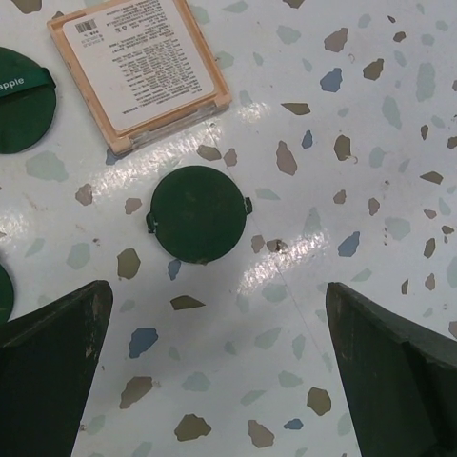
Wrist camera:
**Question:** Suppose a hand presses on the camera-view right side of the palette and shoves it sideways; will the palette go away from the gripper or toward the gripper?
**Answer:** away from the gripper

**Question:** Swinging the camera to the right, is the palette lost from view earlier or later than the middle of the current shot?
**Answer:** earlier

